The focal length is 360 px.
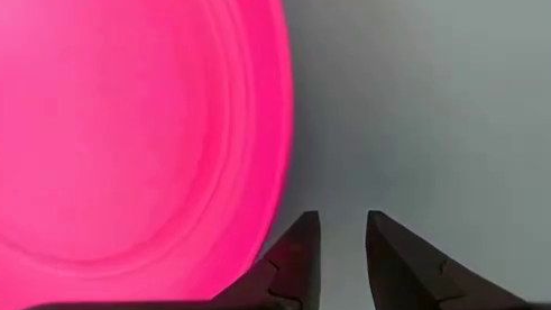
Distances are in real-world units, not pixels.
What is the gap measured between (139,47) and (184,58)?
17mm

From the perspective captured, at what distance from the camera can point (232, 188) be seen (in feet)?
0.415

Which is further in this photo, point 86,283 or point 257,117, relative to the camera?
point 86,283

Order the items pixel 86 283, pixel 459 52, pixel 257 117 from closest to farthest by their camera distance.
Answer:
pixel 459 52 < pixel 257 117 < pixel 86 283

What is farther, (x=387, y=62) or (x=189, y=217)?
(x=189, y=217)

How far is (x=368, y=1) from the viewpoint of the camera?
0.104 meters

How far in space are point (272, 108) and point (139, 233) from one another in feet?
0.228

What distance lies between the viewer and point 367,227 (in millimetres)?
102

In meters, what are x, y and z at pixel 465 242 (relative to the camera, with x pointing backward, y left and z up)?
(-0.103, -0.056, -0.026)

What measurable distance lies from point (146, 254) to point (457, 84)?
4.77 inches

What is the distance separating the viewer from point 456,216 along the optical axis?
0.103 metres

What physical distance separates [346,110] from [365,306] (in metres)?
0.063

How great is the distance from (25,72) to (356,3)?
120 mm

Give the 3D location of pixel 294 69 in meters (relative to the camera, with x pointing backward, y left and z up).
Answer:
(-0.116, -0.006, 0.027)

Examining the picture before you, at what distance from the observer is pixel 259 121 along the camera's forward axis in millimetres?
120

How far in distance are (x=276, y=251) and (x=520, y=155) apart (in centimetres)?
7.5

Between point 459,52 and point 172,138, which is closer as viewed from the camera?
point 459,52

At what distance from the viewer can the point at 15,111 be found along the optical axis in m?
0.145

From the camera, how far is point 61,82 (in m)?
0.139

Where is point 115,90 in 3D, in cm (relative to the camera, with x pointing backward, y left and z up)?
(-13.5, 5.6, 2.2)

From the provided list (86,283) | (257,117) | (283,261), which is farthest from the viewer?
(86,283)

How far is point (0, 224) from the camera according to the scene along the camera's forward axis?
15.3 cm

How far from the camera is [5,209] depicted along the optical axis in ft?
0.499
